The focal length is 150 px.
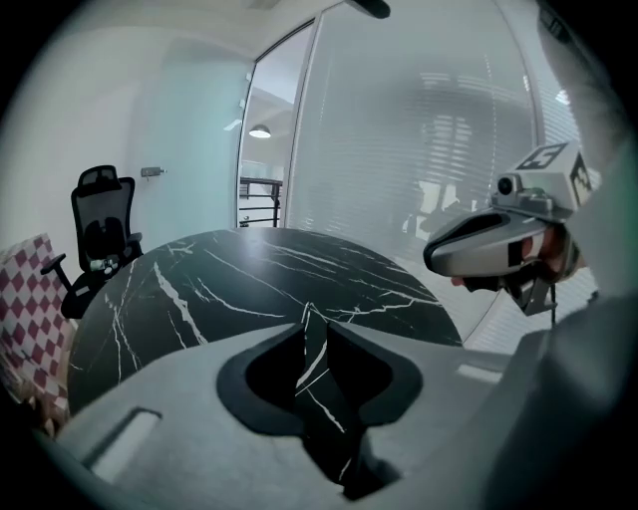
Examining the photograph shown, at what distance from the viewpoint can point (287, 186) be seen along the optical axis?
0.86m

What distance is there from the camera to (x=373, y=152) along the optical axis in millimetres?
528

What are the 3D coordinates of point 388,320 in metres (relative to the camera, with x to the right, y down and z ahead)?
(0.123, 0.121, 0.243)

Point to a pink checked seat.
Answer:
(30,318)

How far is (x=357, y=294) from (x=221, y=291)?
26.6cm

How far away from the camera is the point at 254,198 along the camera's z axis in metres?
2.00

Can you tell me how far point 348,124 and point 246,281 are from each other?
751 mm

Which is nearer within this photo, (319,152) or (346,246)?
(346,246)

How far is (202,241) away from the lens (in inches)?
16.46

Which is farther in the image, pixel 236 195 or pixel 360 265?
pixel 236 195

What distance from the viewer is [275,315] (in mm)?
222

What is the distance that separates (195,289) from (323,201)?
2.128 feet

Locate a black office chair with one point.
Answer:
(101, 213)

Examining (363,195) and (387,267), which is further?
(363,195)

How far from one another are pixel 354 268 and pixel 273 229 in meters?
0.40

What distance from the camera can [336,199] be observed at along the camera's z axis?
26.98 inches

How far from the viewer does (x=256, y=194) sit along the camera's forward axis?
6.362ft

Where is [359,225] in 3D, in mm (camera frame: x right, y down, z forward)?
(174, -119, 641)

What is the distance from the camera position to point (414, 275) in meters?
0.53
